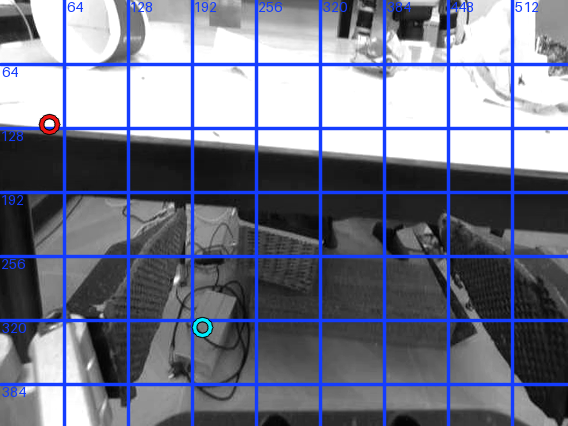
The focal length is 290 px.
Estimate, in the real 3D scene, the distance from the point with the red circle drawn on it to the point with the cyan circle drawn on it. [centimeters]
89.8 centimeters.

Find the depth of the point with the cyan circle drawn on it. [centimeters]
102.9 centimeters.

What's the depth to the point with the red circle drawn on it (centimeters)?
21.1 centimeters.

